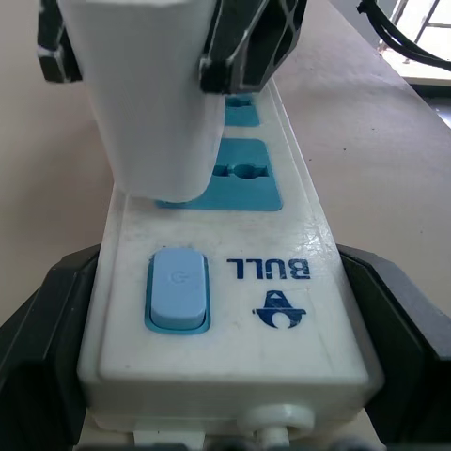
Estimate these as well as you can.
the blue switch near column 178, row 305 longest visible dimension ... 0.018 meters
the blue switch near column 178, row 305_width ... 0.012 meters
